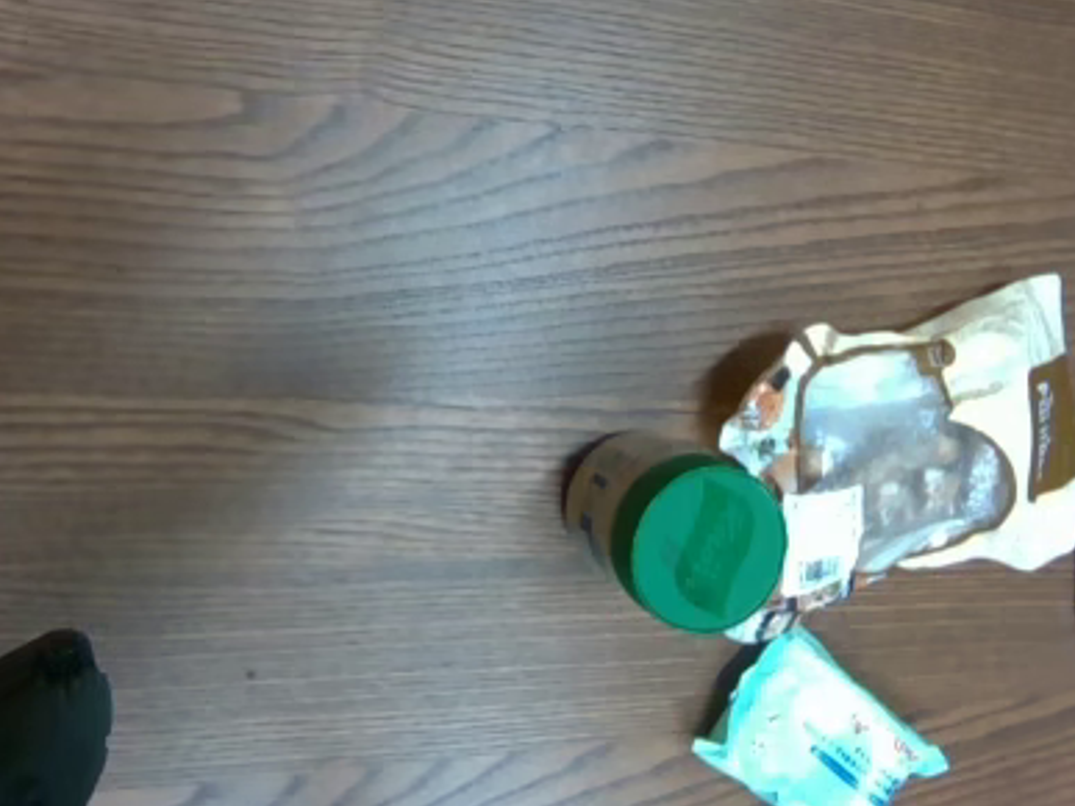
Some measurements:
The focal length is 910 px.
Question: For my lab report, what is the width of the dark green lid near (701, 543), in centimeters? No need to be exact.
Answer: 7 centimetres

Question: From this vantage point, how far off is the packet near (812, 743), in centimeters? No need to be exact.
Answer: 43 centimetres

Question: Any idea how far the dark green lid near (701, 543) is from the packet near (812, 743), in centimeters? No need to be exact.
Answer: 17 centimetres

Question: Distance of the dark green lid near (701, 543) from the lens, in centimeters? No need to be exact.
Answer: 34 centimetres

